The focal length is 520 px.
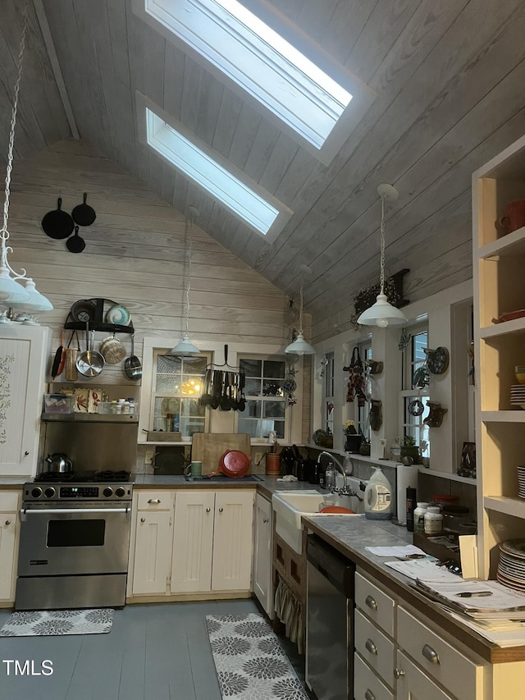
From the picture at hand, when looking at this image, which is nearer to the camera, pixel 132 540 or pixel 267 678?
pixel 267 678

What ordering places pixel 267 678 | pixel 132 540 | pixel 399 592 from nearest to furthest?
1. pixel 399 592
2. pixel 267 678
3. pixel 132 540

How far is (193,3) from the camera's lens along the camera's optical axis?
2.60 m

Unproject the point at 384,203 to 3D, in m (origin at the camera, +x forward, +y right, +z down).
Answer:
(2.82, 0.66, -0.79)

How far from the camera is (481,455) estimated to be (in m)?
1.88

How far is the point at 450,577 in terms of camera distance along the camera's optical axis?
1.82m

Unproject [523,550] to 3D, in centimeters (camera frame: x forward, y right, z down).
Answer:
(177, 88, 68)

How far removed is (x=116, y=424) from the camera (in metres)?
4.61

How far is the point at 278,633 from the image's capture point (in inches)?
135

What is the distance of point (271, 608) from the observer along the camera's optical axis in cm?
355

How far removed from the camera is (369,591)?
203 centimetres

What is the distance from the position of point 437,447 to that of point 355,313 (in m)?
1.35

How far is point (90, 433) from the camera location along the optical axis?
179 inches

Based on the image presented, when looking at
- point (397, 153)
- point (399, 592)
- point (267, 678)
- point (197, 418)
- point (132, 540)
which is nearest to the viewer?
point (399, 592)

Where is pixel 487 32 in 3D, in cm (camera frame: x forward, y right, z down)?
(170, 73, -103)

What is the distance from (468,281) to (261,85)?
1.45 metres

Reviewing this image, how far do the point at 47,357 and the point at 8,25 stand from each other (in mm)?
2369

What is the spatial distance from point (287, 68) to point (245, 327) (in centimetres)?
266

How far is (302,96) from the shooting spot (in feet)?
8.68

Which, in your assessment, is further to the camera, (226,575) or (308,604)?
(226,575)

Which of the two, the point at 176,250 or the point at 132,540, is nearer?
the point at 132,540

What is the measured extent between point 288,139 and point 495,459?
1947 mm

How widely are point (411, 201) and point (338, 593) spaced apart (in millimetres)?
1927
